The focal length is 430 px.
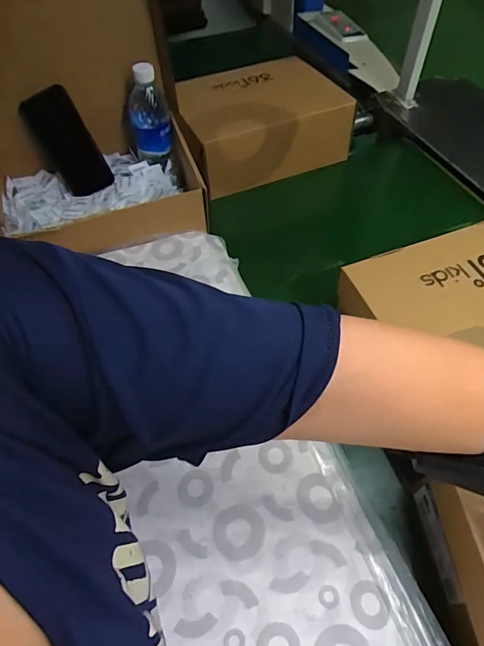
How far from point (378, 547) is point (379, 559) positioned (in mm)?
12

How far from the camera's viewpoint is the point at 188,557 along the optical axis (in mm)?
385

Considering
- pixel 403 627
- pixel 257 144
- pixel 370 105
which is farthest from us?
pixel 370 105

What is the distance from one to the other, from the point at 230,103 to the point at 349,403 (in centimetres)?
60.5

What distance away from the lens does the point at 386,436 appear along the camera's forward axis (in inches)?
10.25

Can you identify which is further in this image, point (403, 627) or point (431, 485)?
point (431, 485)

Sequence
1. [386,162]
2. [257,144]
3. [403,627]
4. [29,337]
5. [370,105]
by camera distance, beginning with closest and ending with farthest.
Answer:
[29,337] < [403,627] < [257,144] < [386,162] < [370,105]

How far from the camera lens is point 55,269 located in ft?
0.633

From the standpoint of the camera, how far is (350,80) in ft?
3.088

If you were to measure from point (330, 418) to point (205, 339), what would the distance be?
0.091m

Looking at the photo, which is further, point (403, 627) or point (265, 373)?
point (403, 627)

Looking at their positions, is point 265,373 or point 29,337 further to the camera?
point 265,373

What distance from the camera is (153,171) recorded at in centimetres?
66.1

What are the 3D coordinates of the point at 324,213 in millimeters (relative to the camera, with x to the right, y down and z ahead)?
(166, -219, 854)

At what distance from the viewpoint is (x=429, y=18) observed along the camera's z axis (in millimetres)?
721

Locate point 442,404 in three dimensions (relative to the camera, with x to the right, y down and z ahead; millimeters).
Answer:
(116, 47, 247)

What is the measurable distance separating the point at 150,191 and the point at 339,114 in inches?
13.88

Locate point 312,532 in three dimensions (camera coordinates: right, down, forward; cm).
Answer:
(6.6, 19.6, 39.9)

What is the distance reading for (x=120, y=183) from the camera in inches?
25.81

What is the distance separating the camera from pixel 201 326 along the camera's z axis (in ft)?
0.716

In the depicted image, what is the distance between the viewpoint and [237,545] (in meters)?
0.392

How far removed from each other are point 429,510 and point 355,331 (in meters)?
0.310

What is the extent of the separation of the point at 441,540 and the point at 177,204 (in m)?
0.494
